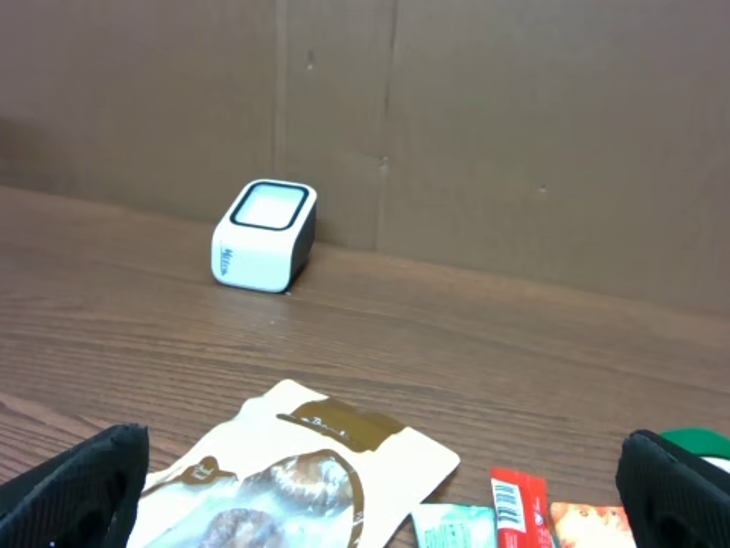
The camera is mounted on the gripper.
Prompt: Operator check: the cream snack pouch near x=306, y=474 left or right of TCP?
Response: Left

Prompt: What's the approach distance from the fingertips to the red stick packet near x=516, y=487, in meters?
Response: 0.131 m

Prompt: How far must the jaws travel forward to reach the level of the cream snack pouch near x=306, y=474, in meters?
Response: 0.137 m

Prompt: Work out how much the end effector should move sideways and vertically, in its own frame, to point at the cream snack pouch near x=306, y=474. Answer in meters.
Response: Left 0.046 m, down 0.153 m

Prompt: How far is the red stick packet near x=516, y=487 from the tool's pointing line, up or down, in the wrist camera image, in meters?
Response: Down 0.156 m

